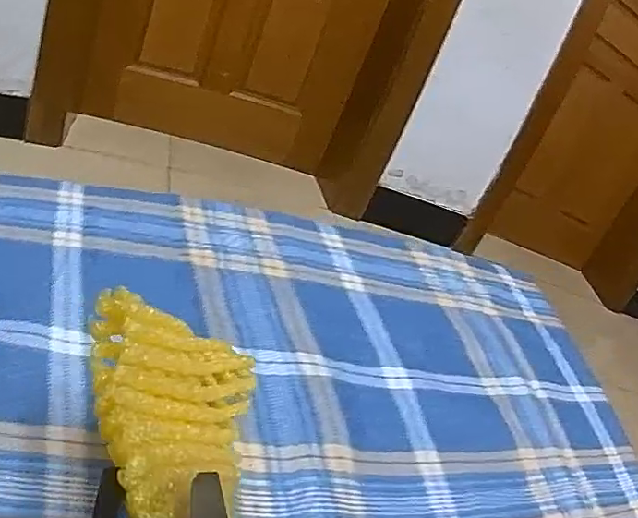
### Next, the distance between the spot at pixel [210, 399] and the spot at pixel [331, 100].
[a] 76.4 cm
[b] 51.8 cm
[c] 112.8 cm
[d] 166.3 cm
d

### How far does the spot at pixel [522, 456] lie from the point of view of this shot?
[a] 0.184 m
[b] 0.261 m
b

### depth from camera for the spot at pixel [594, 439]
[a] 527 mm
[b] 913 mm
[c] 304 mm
c

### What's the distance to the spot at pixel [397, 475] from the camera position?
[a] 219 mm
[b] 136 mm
a

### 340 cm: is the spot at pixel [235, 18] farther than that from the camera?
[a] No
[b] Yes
a

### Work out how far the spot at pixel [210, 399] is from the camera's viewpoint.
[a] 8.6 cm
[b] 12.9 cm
b

